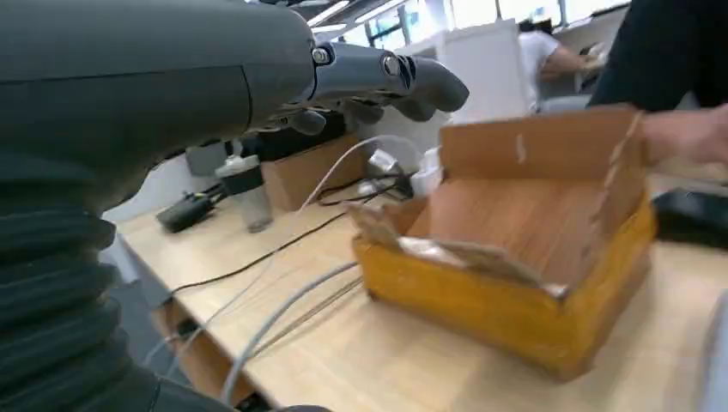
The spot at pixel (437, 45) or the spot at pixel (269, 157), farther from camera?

The spot at pixel (269, 157)

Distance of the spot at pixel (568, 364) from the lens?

22.0 cm

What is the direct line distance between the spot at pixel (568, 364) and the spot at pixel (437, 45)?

43.5 cm

